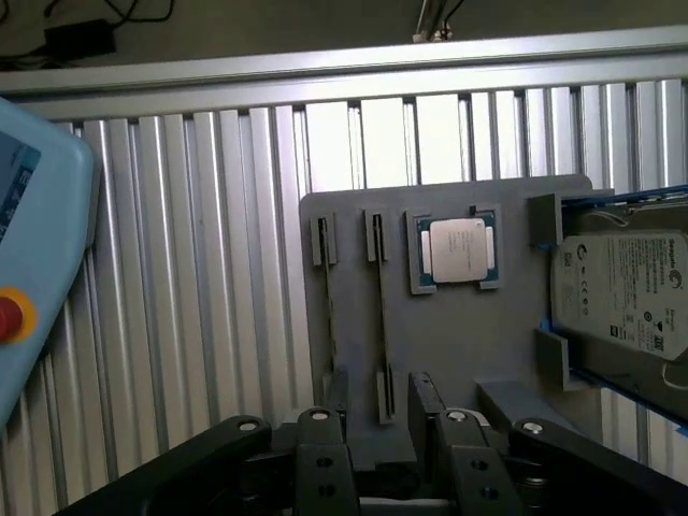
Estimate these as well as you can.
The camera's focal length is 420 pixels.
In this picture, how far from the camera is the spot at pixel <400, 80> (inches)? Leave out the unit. 12.0
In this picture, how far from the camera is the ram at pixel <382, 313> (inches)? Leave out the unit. 11.7
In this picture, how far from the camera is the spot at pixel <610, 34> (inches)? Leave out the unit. 11.8
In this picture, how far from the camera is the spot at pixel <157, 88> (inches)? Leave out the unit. 12.1
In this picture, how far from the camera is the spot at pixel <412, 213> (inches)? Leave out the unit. 11.4
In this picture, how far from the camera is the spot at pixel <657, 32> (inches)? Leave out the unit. 11.7
